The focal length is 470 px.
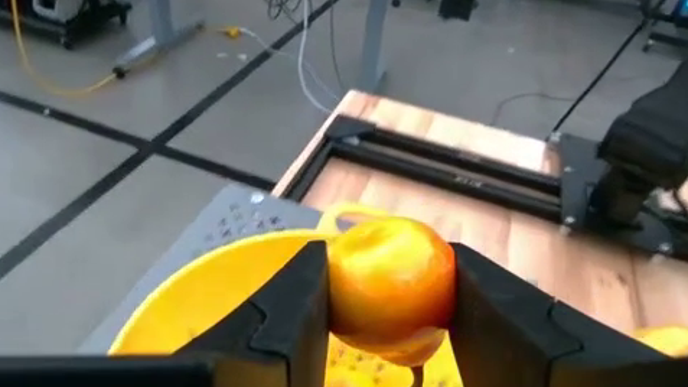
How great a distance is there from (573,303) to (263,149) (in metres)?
1.660

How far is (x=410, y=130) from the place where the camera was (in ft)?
2.291

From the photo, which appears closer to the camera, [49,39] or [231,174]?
[231,174]

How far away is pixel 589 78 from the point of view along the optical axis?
2.841m

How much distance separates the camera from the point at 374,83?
236.4 centimetres

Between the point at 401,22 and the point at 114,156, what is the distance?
83.53 inches

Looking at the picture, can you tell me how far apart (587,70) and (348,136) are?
2.846 metres

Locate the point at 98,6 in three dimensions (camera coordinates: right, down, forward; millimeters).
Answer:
(-1373, -1046, 2583)

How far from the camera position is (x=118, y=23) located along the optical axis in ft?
9.044

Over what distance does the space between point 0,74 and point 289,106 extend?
1406 millimetres

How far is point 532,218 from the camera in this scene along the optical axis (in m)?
0.580

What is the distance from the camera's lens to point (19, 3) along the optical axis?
2410mm

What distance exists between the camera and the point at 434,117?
734mm

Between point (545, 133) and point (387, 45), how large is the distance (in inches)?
43.82

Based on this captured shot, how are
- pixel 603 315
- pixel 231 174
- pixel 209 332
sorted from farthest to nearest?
pixel 231 174 → pixel 603 315 → pixel 209 332

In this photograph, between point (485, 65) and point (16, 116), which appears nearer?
point (16, 116)

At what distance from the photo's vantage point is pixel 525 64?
289.8 centimetres

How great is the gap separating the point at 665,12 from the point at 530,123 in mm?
2040

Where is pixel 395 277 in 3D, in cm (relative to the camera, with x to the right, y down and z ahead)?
(0.9, 1.5, 8.4)

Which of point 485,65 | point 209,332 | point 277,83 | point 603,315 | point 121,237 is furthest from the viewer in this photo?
point 485,65

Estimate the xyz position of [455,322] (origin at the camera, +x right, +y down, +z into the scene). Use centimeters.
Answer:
(2.2, 2.6, 9.3)

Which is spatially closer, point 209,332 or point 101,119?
point 209,332

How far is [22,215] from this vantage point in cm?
160.4
